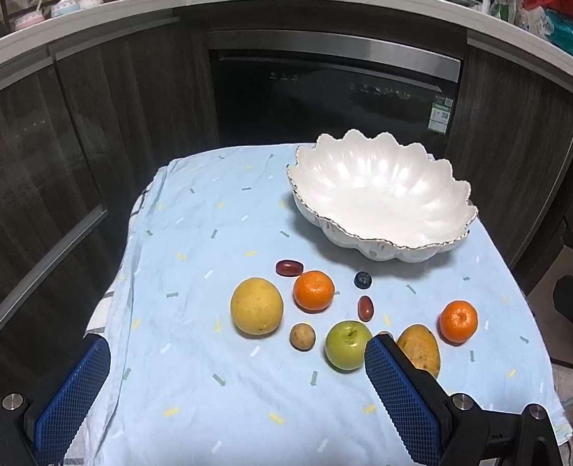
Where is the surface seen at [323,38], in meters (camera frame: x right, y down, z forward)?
(0.094, -0.414, 0.568)

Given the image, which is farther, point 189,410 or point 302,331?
point 302,331

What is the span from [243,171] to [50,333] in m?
0.512

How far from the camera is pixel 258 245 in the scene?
1.356 ft

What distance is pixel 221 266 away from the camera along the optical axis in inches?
15.07

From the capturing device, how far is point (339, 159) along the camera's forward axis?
1.698ft

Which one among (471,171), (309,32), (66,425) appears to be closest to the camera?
(66,425)

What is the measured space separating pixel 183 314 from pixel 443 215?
40.0 centimetres

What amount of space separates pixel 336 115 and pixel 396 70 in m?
0.183

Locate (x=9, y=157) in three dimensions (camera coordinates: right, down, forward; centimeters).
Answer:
(-41.7, -12.6, 32.5)

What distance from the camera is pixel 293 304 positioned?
34.8cm

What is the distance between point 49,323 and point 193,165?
437mm

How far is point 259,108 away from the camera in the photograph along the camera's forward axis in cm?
74.5

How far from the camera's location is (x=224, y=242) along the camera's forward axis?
0.415 meters

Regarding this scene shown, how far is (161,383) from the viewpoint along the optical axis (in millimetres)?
263

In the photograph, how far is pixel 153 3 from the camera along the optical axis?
473 millimetres

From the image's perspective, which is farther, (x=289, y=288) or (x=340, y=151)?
(x=340, y=151)

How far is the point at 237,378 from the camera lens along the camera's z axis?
0.912ft

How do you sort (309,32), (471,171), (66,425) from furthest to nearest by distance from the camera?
(471,171) > (309,32) > (66,425)

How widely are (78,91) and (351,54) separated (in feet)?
1.779

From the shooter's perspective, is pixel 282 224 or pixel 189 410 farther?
pixel 282 224

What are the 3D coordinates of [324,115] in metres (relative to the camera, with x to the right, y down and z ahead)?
(0.097, -0.277, 0.698)

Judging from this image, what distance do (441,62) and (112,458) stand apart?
0.798m
